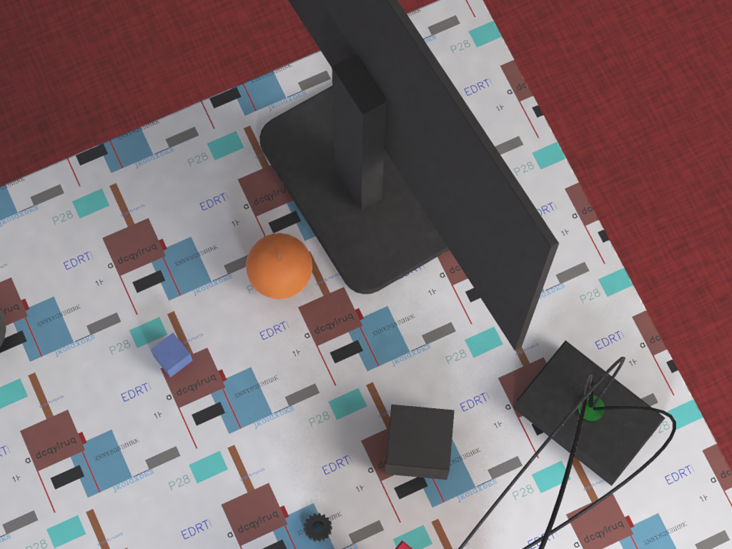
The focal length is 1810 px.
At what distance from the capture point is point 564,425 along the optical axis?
1807mm

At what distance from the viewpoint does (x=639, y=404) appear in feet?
5.952

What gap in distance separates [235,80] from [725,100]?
0.732 metres

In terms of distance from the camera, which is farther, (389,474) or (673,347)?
(673,347)

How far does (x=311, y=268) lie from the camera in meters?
1.850

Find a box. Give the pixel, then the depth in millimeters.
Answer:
[419, 442], 1782 millimeters

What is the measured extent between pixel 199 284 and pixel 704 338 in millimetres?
972

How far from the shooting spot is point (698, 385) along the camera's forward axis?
2.574 metres

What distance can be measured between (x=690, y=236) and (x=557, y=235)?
0.785 meters

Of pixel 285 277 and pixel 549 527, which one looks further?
pixel 285 277

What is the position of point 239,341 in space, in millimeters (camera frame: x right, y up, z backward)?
(-131, -69, -1866)

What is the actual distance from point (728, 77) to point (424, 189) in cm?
114.6

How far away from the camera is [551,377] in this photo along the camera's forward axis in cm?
182.1

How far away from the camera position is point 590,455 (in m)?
1.799

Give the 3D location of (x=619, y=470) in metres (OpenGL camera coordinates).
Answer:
(0.251, -0.194, -1.795)

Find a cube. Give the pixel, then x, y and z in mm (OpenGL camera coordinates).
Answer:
[171, 354], at (-196, -81, -1832)

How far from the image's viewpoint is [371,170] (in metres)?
1.796

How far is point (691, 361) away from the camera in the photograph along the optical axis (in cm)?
258.4

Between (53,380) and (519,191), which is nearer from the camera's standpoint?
(519,191)
